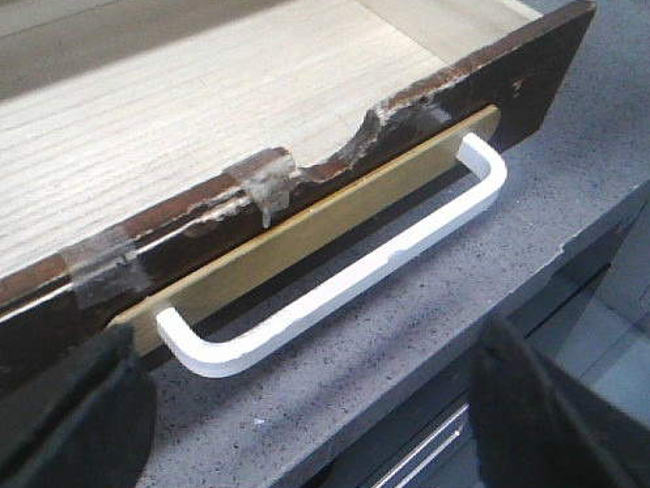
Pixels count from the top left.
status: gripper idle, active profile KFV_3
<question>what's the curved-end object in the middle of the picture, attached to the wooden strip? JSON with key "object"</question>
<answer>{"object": "handle"}</answer>
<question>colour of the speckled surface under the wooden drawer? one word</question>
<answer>grey</answer>
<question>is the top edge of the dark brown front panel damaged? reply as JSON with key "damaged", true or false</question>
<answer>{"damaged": true}</answer>
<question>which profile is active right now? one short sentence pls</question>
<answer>The active profile is KFV_3.</answer>
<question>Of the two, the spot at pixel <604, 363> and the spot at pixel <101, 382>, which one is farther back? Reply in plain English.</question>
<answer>Seen from the camera, of the spot at pixel <604, 363> and the spot at pixel <101, 382> the further one is the spot at pixel <604, 363>.</answer>
